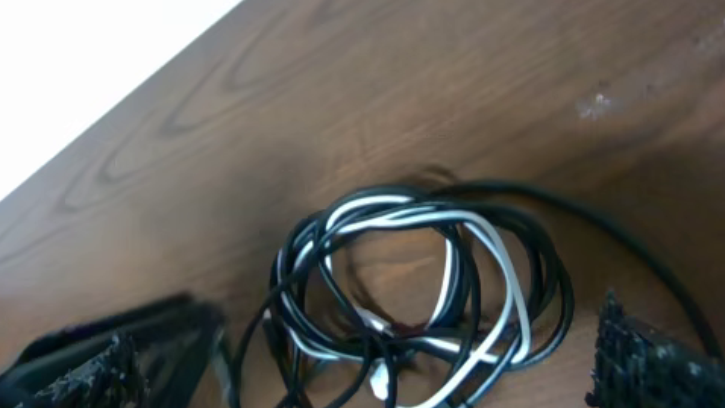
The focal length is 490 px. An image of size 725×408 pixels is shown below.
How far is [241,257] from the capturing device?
357mm

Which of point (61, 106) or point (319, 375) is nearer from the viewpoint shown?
point (319, 375)

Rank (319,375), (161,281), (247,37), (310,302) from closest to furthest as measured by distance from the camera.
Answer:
(319,375)
(310,302)
(161,281)
(247,37)

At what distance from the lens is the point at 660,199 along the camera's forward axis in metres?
0.218

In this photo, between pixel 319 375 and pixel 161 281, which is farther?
pixel 161 281

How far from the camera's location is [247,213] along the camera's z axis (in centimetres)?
37.0

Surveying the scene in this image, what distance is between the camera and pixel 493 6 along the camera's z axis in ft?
1.015

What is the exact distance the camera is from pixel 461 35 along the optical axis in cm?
31.6

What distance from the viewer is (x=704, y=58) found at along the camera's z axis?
228 mm

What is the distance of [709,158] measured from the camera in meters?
0.213

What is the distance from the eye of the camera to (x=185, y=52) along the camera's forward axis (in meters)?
0.525

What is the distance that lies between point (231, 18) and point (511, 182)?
0.363 meters

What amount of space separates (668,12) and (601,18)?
3.1 centimetres

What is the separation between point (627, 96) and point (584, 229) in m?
0.071

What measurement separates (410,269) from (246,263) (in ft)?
0.438

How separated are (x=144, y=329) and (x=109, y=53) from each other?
421mm

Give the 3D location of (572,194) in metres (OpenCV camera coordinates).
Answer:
(0.102, -0.004, 0.240)

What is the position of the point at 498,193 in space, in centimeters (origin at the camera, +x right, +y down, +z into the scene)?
(7.2, -0.6, 26.2)

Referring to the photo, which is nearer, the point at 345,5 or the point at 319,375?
the point at 319,375

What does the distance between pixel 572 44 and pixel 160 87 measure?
42.9 centimetres

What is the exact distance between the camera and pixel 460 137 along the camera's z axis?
0.288 m

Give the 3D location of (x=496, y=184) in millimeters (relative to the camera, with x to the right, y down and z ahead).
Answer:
(71, -10, 262)

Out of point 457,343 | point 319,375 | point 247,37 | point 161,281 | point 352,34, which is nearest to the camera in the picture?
point 457,343
